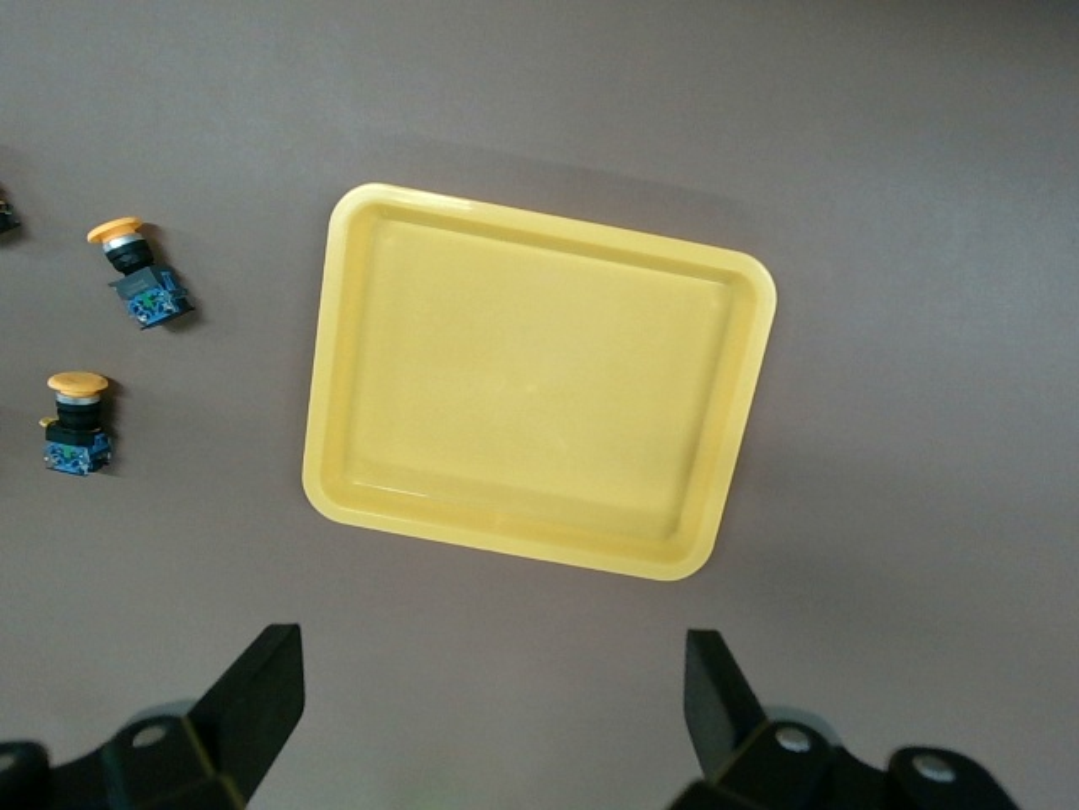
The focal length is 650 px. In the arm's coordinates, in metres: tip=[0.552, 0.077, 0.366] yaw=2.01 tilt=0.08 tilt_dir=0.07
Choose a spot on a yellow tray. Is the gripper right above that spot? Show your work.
Yellow tray: pixel (533, 380)
Spot straight below the gripper: (538, 395)
Gap right in the image ≈ -0.004 m
Gap up in the image ≈ 0.012 m
Image right, in the arm's axes = (cos(yaw), sin(yaw)) = (cos(2.01), sin(2.01)) = (-0.425, 0.905)
Image up, in the arm's axes = (-sin(yaw), cos(yaw)) = (-0.905, -0.425)
Move = gap right × image right + gap up × image up = -0.004 × (-0.425, 0.905) + 0.012 × (-0.905, -0.425) = (-0.009, -0.009) m
Goal = tip + move = (0.552, 0.077) + (-0.009, -0.009) = (0.543, 0.068) m
Distance to move = √((-0.009)² + (-0.009)²) = 0.013 m
Lined up (within 0.02 m)? 0.013 < 0.02, so yes
